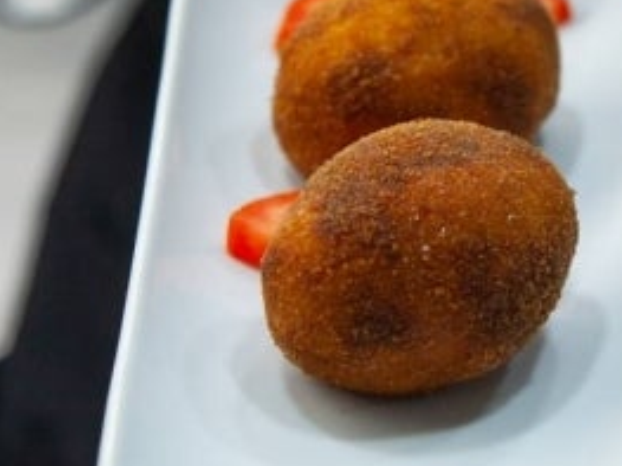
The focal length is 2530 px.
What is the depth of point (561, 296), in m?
0.566
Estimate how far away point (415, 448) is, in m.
0.538
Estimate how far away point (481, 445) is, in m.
0.537
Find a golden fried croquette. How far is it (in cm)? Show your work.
Pixel: (419, 259)
Edges: (270, 334), (566, 183)
Apparent size = √((566 − 270)² + (334 − 183)²) = 332 px
Actual size ≈ 7.2 cm
Depth = focal length × actual size / apparent size = 2530 × 7.2 / 332 = 54.9 cm
